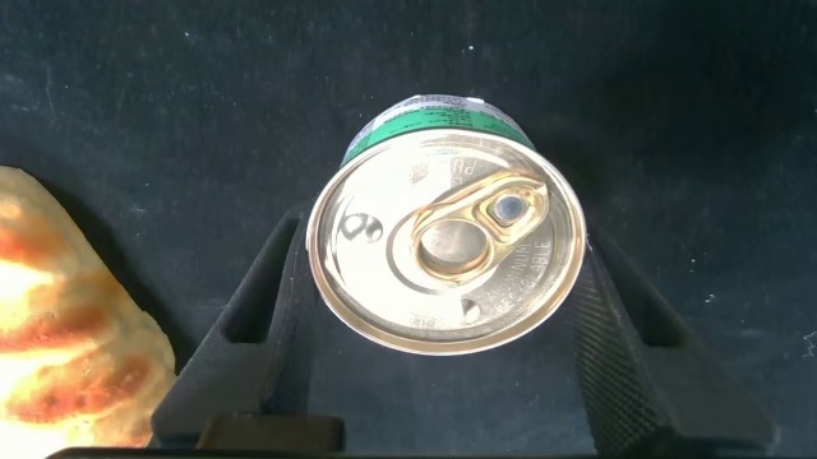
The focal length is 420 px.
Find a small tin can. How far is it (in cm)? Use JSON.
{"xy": [447, 228], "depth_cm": 10.3}
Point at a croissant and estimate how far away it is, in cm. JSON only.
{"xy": [86, 352], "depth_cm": 14.0}
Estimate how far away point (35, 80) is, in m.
0.11
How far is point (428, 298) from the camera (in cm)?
11.2
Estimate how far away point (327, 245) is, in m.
0.11
